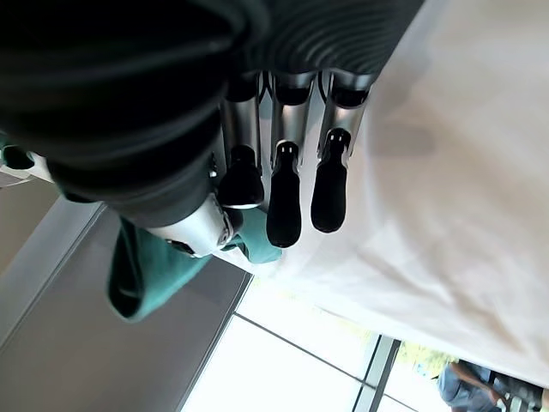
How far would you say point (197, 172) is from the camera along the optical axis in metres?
0.073

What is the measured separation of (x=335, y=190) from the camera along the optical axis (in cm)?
11.8

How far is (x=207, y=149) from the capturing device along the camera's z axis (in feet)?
0.232

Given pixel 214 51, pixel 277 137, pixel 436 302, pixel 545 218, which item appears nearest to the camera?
pixel 214 51

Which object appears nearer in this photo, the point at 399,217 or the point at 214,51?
the point at 214,51

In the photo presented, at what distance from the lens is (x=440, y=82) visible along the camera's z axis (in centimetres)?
15.3

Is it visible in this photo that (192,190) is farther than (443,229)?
No

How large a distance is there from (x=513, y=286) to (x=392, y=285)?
11.9 cm

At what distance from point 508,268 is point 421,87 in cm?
19.1

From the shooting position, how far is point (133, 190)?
0.065 metres

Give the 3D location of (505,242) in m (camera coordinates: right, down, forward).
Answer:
(0.200, 0.022, 0.215)

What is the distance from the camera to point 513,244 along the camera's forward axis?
8.40 inches

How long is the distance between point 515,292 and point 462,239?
86mm

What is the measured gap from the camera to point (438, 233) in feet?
0.780

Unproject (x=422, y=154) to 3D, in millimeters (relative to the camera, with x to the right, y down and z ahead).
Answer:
(114, -46, 191)

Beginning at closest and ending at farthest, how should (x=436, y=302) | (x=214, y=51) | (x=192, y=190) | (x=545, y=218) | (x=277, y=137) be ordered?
(x=214, y=51)
(x=192, y=190)
(x=277, y=137)
(x=545, y=218)
(x=436, y=302)

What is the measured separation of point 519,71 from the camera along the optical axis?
0.438ft

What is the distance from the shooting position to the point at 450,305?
309 millimetres

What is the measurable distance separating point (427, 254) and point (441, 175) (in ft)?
0.332

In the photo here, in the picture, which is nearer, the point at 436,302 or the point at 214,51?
the point at 214,51

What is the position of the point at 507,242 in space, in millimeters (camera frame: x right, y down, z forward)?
(200, 22, 214)

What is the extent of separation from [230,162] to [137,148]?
0.062 m

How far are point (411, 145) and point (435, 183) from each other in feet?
0.134
